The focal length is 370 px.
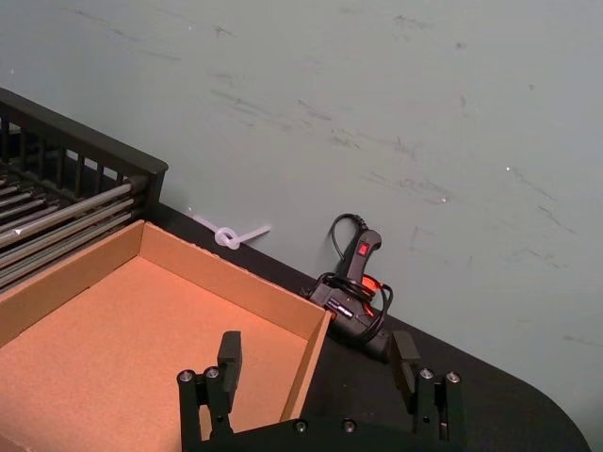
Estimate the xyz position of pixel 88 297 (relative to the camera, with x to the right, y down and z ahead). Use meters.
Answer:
(-0.177, 0.054, 0.302)

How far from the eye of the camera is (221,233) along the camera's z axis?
1.442 ft

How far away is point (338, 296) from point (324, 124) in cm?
17.4

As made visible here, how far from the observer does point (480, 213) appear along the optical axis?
0.363 metres

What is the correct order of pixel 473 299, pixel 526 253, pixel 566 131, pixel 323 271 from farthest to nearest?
pixel 323 271 > pixel 473 299 > pixel 526 253 > pixel 566 131

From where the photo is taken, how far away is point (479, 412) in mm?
348

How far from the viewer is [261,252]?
456 millimetres

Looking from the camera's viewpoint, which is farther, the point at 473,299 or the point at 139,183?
the point at 473,299

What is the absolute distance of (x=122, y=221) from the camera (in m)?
0.341

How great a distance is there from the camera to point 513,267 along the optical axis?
37.1 cm

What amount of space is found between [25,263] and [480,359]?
0.443m

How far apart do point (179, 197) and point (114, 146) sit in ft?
0.388

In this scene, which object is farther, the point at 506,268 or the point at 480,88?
the point at 506,268

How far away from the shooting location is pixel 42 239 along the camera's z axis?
254 millimetres

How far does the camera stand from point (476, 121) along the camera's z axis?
1.102 ft

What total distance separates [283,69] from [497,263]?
29.4 centimetres

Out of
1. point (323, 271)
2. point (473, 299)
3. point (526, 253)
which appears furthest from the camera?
point (323, 271)

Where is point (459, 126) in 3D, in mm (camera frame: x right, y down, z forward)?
(144, -97, 342)

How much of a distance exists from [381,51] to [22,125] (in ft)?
1.167

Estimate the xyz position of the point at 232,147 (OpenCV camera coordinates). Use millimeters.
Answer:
(-82, -96, 423)

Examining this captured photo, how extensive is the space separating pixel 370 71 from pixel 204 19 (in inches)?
7.24

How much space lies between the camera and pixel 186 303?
336mm

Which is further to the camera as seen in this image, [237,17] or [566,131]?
[237,17]
